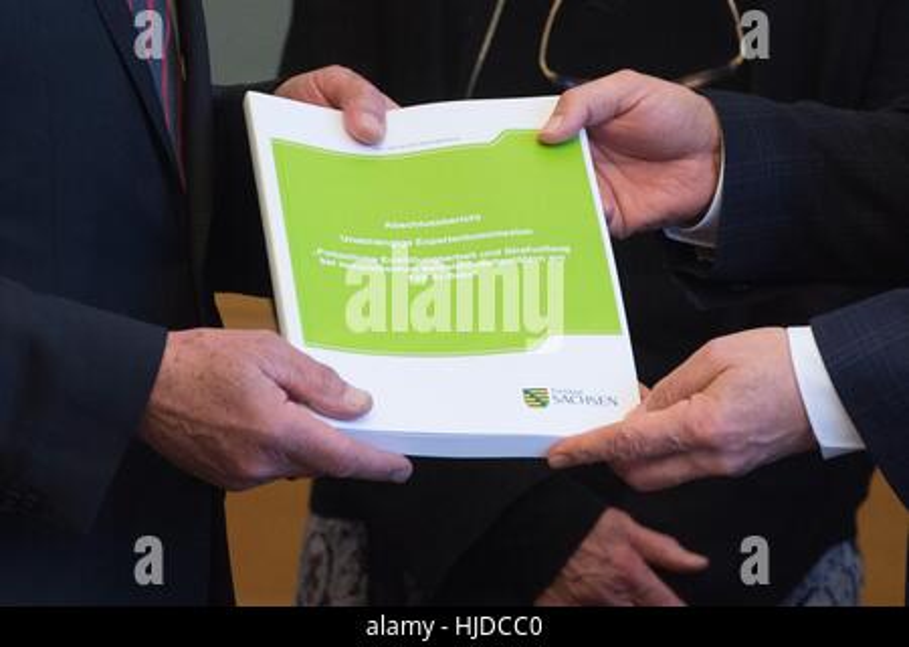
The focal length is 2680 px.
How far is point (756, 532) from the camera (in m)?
1.992
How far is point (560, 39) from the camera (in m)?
1.993
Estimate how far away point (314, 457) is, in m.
1.580
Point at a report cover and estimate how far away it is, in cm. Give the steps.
Pixel: (445, 271)
Opposite edges: (251, 94), (611, 421)
Size in the image = sqrt((611 - 251)^2 + (421 - 94)^2) = 486 px
True size ≈ 30.0 cm
Depth = focal length * true size / size in the image = 2680 * 30.0 / 486 = 165.4 cm
